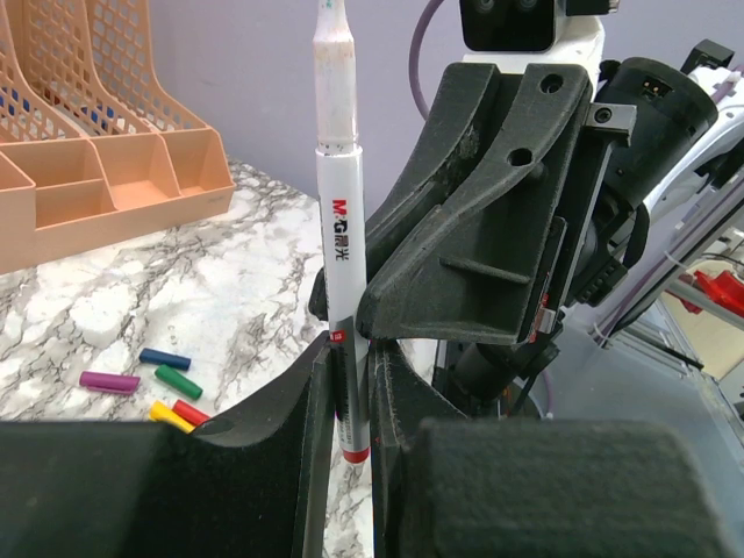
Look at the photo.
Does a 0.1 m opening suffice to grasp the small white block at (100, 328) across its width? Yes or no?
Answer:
Yes.
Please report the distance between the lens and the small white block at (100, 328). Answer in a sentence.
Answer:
The depth of the small white block at (100, 328) is 400 mm.
